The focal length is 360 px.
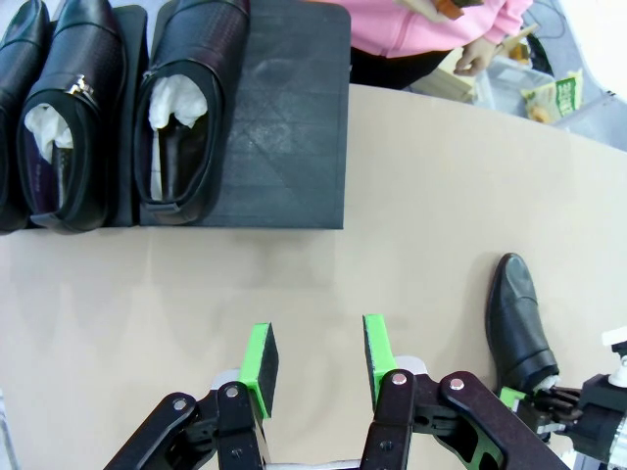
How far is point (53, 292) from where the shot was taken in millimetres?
365

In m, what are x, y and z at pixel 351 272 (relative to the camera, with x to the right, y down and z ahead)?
(0.041, 0.039, 0.429)

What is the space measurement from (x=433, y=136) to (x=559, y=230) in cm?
27.0

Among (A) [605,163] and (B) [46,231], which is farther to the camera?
(A) [605,163]

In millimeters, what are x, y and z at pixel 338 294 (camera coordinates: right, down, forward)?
(25, 64, 424)

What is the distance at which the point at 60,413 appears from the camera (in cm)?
34.7

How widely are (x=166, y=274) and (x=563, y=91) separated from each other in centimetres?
179.9

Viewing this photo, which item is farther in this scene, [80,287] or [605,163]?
[605,163]

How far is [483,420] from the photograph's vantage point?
0.271 ft

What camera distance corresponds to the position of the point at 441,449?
42.5cm

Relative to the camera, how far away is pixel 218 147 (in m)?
0.287

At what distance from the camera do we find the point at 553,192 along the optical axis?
0.496 metres

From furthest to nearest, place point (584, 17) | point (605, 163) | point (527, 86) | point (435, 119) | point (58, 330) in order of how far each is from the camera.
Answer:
point (527, 86)
point (584, 17)
point (605, 163)
point (435, 119)
point (58, 330)

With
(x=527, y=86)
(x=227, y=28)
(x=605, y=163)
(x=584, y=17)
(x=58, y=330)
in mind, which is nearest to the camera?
(x=227, y=28)

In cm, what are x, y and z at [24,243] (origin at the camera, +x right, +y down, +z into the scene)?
(-39.4, 0.3, 36.2)

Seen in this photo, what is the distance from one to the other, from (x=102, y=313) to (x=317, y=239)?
28.4 cm

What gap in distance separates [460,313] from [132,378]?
432mm

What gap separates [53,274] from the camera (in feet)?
1.206

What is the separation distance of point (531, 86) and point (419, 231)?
165.6cm

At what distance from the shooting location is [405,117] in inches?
18.20

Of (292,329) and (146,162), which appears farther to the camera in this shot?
(292,329)

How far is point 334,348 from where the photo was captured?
41.6cm

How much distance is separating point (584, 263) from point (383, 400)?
60.0cm
